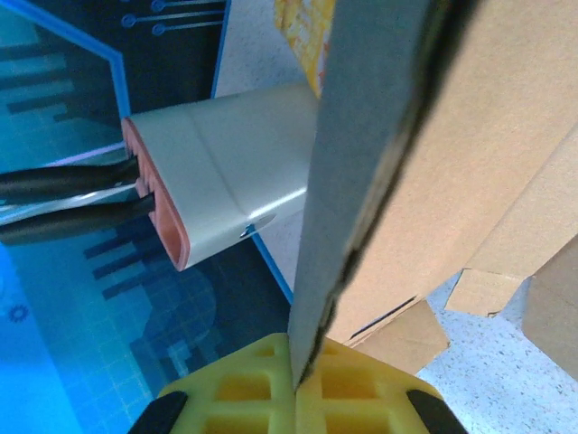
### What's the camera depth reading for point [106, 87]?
Depth: 0.524 m.

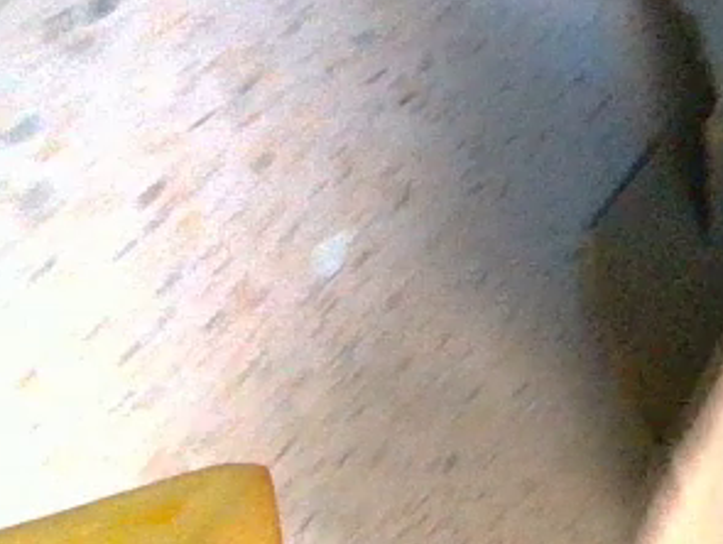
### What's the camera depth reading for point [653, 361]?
Depth: 0.281 m.

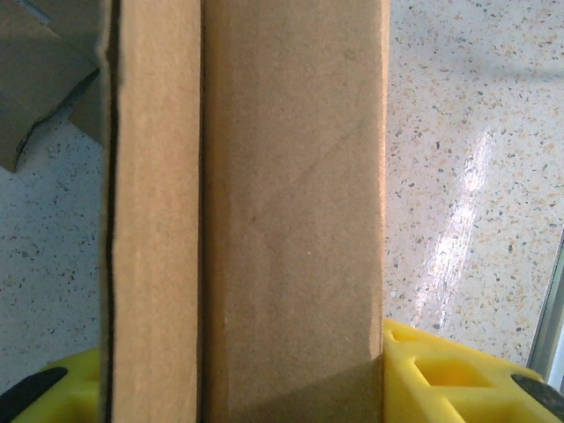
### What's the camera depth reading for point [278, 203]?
Depth: 0.070 m.

